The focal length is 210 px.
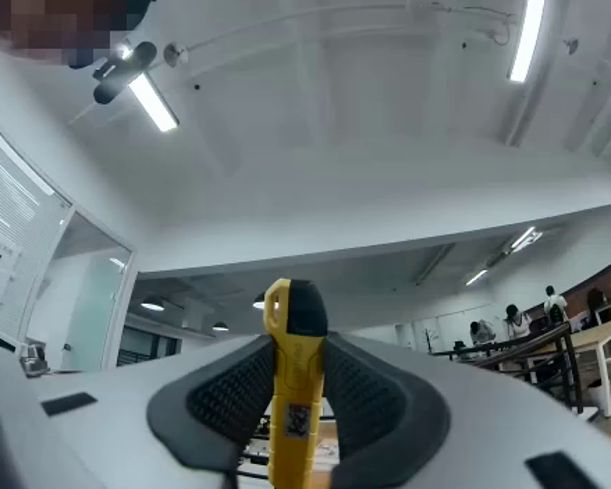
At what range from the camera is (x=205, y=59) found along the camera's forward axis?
163.5 cm

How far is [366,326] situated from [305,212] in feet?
18.965

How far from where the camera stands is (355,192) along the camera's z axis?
224.8 cm

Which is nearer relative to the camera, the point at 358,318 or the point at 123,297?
the point at 123,297

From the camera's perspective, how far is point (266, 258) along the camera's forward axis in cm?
203.9

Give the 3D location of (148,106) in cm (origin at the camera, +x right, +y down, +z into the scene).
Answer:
(-131.5, -114.7, 130.2)

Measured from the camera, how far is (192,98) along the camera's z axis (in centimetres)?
197.2

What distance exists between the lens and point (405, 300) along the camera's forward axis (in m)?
6.795

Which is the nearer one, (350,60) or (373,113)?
(350,60)

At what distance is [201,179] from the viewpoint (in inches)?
117.28

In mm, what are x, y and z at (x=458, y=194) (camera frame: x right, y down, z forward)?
(1675, -528, 1992)

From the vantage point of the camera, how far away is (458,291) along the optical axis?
642.0cm

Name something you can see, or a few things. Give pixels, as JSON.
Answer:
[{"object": "knife", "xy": [292, 436]}]

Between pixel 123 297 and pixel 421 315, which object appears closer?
pixel 123 297

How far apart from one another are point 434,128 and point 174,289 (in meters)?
6.928

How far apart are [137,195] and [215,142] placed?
133.9cm

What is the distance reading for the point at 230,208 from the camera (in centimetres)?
251.0

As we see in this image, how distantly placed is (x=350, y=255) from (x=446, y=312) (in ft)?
21.052
